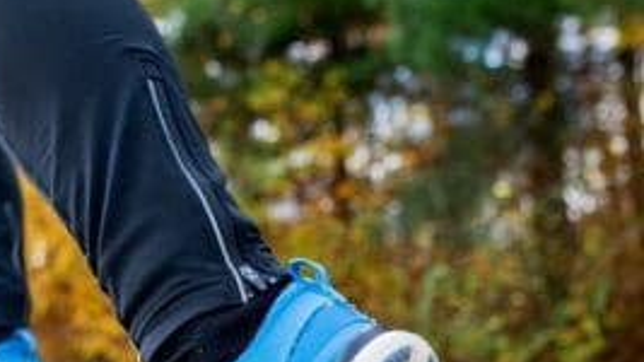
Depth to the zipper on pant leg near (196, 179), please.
The camera is 4.1 ft from the zipper on pant leg near (196, 179).

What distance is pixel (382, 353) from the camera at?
Roughly 3.9 ft from the viewpoint.

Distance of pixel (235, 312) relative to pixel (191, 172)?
My estimate is 0.3 ft.

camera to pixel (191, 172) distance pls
About 4.1 ft.

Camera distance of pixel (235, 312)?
4.1 ft.

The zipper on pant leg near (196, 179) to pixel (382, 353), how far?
They're about 0.6 ft apart.

